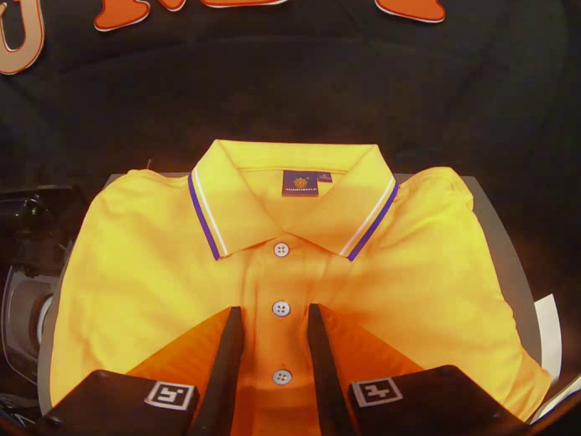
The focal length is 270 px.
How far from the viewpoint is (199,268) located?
17.4 cm

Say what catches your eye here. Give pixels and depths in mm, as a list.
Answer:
- folded yellow polo shirt (151, 288): 161 mm
- grey board (498, 247): 221 mm

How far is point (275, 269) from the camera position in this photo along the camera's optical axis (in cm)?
17.1

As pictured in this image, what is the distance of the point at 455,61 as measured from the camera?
433mm

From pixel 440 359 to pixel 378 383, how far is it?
0.275ft

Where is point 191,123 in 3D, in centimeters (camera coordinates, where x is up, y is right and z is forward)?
(23.9, -21.6, 54.6)

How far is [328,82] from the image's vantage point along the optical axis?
0.494 meters

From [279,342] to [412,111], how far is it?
0.626 m

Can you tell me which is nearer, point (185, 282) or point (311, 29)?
point (185, 282)

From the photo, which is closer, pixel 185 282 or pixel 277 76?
pixel 185 282

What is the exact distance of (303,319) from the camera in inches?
5.85

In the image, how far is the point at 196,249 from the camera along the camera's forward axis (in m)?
0.184

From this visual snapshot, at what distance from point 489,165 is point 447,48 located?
47.9 centimetres

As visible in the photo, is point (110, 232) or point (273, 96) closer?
point (110, 232)

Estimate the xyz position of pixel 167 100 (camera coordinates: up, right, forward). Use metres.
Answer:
(0.284, -0.257, 0.489)

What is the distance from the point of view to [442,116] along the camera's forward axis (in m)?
0.563

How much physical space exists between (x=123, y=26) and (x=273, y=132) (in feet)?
1.421

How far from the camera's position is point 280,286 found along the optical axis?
6.46 inches
